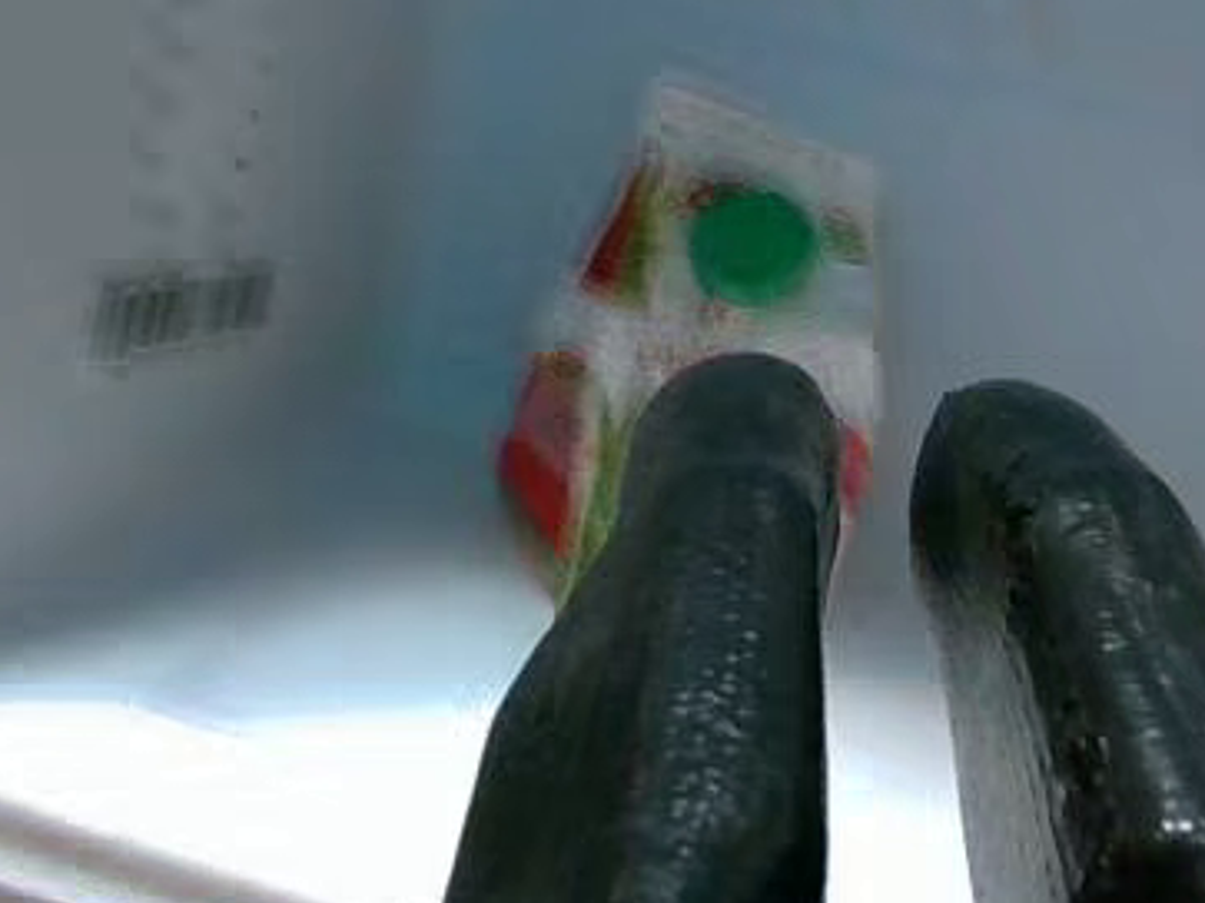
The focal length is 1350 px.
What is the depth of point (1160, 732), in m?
0.059
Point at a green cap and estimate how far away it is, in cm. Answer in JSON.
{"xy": [755, 244], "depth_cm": 32.3}
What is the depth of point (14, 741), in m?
0.218
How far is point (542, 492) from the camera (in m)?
0.330
